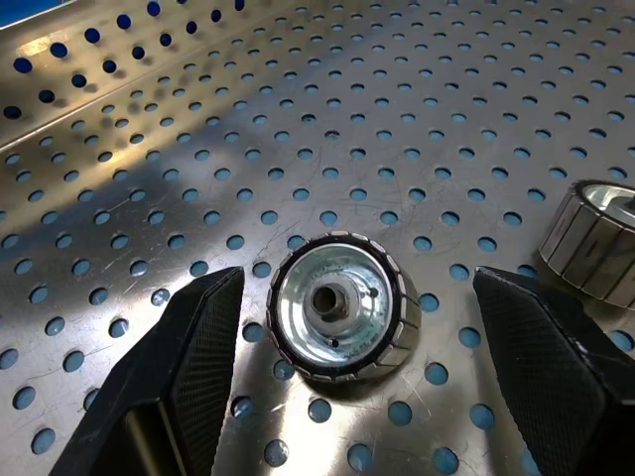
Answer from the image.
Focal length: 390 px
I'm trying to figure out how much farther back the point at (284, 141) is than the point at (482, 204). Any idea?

25 millimetres

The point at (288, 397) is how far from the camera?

106 millimetres

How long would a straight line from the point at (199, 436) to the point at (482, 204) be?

120 millimetres

